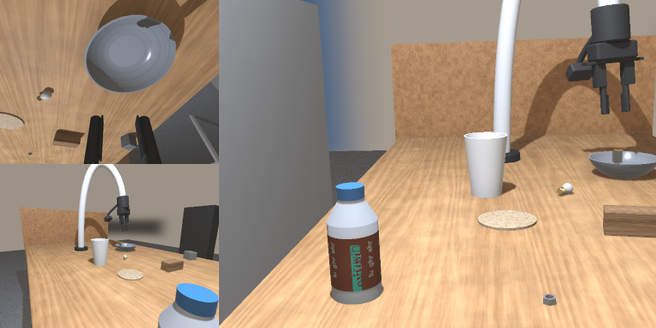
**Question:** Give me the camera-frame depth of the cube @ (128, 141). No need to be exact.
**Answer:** 44 centimeters

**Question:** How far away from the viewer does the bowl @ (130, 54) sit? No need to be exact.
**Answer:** 22 centimeters

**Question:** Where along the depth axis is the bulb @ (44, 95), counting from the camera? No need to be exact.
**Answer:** 27 centimeters

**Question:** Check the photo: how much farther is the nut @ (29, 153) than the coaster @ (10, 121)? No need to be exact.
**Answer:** 18 centimeters

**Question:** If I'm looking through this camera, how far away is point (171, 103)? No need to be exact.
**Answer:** 34 centimeters

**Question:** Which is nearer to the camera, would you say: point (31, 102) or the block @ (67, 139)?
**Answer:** point (31, 102)

